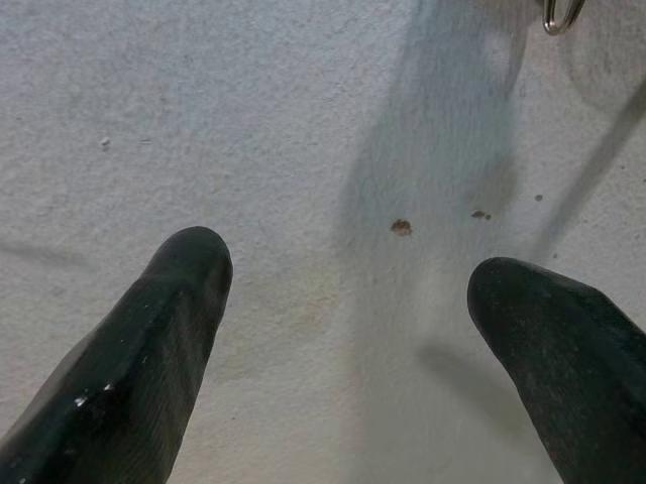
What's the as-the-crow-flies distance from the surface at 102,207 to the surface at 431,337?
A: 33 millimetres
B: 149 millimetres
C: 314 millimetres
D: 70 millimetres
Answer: B
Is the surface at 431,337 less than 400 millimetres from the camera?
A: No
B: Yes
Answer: B
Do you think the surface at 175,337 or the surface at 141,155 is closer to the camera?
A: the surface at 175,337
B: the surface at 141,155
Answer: A
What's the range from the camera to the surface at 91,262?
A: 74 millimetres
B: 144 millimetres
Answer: B
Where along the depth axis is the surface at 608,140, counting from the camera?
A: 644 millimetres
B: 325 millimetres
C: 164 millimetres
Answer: C
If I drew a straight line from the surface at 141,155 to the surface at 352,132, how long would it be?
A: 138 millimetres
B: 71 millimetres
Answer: B
